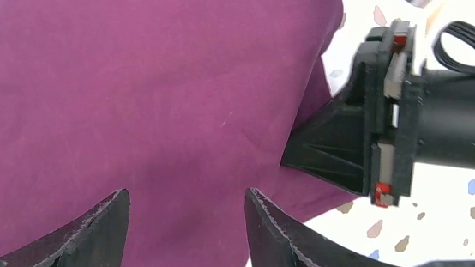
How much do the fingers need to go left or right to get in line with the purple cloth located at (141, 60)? My estimate is 3.1 cm to the left.
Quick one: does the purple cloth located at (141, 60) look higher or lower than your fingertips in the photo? The purple cloth located at (141, 60) is higher in the photo.
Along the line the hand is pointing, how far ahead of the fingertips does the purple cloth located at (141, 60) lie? Approximately 8.8 cm.
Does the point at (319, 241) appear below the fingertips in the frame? Yes.
